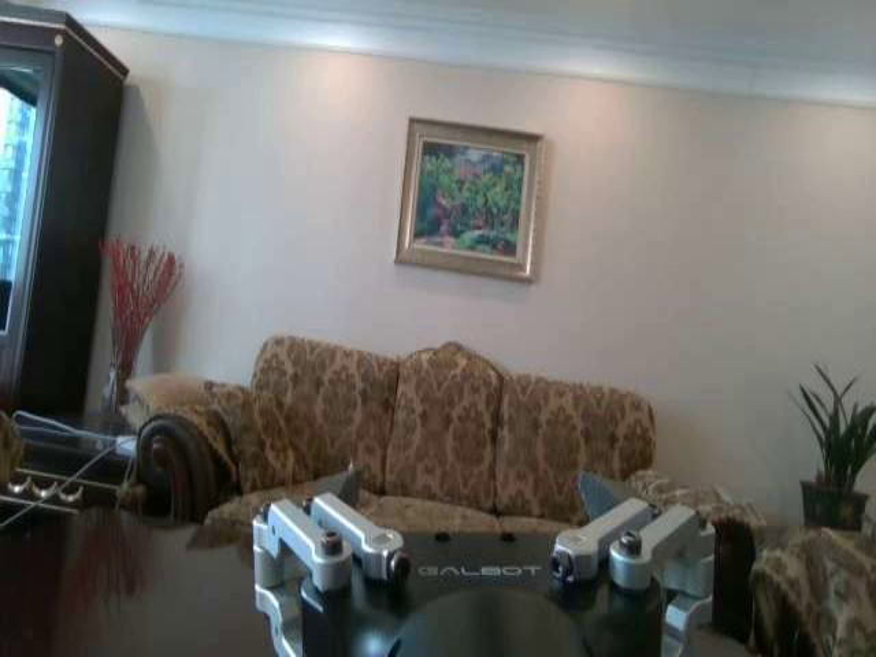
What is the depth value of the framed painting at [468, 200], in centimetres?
259 centimetres.
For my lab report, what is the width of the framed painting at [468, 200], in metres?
0.78 metres.
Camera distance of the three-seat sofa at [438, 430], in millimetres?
2195 millimetres.
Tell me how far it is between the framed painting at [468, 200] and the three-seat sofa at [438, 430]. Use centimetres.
103 centimetres.
